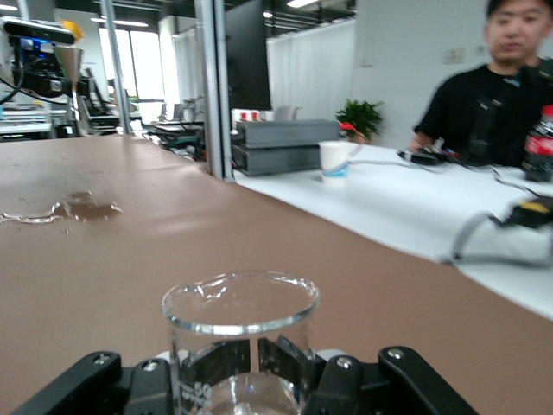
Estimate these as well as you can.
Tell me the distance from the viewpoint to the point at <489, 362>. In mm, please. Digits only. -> 225
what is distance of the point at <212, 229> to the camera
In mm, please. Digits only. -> 457
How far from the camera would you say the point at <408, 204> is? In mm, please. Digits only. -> 590
